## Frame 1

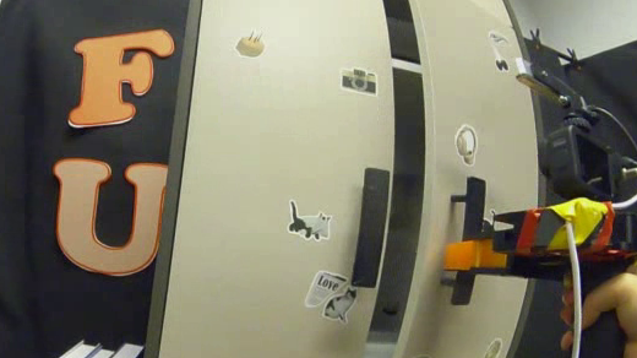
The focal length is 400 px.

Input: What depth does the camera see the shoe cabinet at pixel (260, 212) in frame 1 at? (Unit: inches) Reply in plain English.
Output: I'd estimate 18.3 inches.
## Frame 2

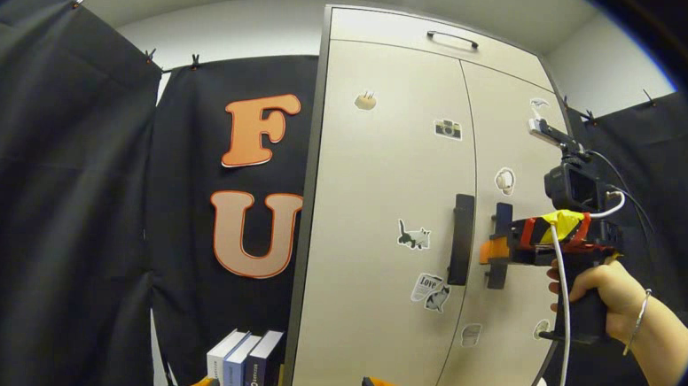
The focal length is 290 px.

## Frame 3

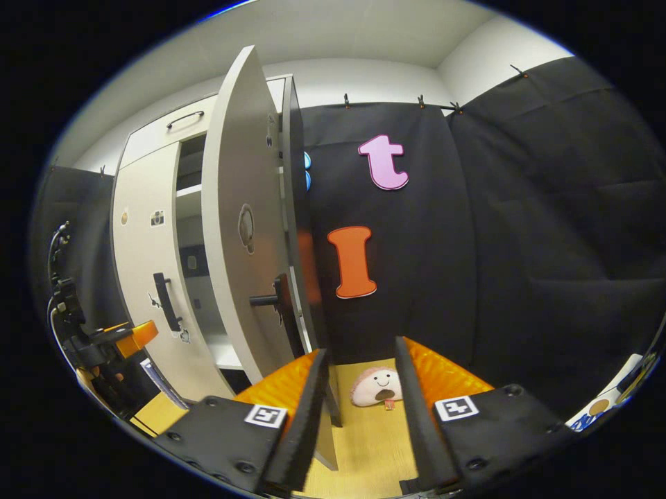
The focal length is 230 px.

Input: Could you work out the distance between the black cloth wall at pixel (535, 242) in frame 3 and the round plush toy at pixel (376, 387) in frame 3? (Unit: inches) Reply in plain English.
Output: Roughly 12.3 inches.
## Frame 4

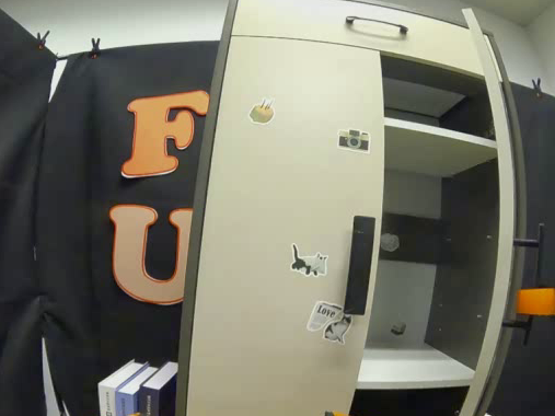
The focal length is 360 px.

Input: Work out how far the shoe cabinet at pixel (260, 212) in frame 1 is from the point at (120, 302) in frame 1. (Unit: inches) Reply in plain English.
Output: Estimated: 27.9 inches.
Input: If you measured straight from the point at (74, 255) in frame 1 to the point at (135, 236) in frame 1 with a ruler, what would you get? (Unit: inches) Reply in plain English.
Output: Best guess: 7.6 inches.
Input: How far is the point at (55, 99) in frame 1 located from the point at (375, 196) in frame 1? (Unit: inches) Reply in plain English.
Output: Roughly 37.9 inches in a straight line.
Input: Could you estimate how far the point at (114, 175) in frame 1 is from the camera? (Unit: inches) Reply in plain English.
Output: It's 36.5 inches away.
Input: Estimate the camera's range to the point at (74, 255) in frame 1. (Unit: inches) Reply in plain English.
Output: Around 34.7 inches.
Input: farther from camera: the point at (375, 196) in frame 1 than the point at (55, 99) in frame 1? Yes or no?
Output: No.
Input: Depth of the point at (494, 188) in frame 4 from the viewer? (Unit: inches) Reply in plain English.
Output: Roughly 23.6 inches from the viewpoint.
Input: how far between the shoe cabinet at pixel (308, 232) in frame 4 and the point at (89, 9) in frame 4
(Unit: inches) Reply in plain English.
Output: My estimate is 63.0 inches.
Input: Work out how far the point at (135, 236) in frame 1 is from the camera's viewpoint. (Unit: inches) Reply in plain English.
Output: Looks like 36.3 inches.
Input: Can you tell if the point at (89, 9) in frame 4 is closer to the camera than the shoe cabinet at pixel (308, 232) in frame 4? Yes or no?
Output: No.
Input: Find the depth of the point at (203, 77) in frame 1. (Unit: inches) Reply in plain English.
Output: I'd estimate 18.7 inches.
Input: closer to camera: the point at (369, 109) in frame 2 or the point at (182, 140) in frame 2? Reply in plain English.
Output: The point at (369, 109) in frame 2 is closer.
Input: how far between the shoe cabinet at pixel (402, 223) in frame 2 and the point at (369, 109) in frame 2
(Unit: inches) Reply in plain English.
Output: approx 8.8 inches
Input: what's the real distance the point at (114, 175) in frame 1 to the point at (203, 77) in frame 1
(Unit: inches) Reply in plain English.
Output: Around 24.2 inches.
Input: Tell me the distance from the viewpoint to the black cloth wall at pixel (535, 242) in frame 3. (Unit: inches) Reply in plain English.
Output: Estimated at 8.4 inches.
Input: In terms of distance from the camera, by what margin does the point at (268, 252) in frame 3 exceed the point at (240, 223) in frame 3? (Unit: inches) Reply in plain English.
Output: 1.5 inches more distance.
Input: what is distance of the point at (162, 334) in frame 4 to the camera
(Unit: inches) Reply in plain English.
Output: Its depth is about 40.0 inches.
